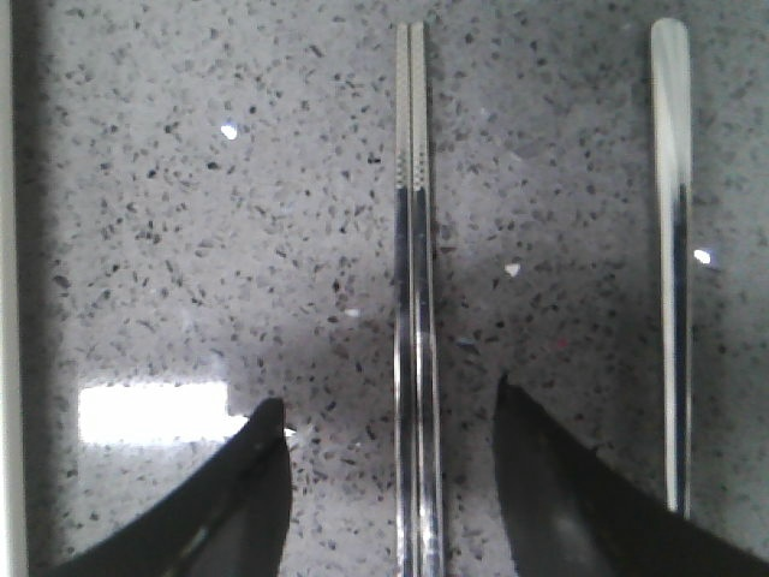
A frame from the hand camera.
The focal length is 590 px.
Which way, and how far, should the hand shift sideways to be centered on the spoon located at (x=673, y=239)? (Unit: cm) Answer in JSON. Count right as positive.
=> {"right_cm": 6.7}
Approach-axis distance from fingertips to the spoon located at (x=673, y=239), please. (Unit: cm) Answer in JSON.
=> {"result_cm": 4.0}
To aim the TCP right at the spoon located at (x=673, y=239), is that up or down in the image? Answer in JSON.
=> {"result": "up"}
